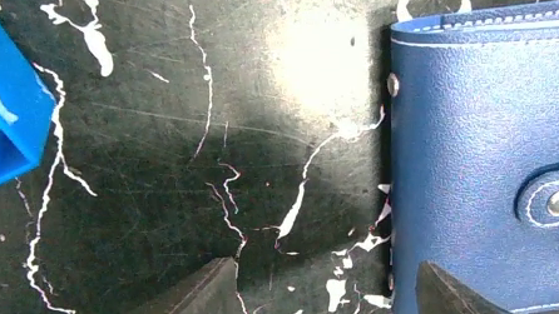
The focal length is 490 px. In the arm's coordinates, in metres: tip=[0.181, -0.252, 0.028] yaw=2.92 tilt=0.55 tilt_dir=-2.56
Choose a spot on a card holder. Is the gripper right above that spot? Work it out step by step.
Card holder: pixel (522, 103)
Spot straight below the gripper: (306, 248)
Error right in the picture ≈ 0.053 m
Error up in the picture ≈ 0.050 m
Picture right, in the arm's axes = (cos(yaw), sin(yaw)) = (cos(2.92), sin(2.92)) = (-0.976, 0.220)
Picture up, in the arm's axes = (-sin(yaw), cos(yaw)) = (-0.220, -0.976)
Move = error right · picture right + error up · picture up = 0.053 · (-0.976, 0.220) + 0.050 · (-0.220, -0.976) = (-0.063, -0.037) m
Goal = tip + move = (0.181, -0.252) + (-0.063, -0.037) = (0.118, -0.289) m
Distance to move = √((-0.063)² + (-0.037)²) = 0.073 m
Lined up (within 0.02 m)? 0.073 ≥ 0.02, so no
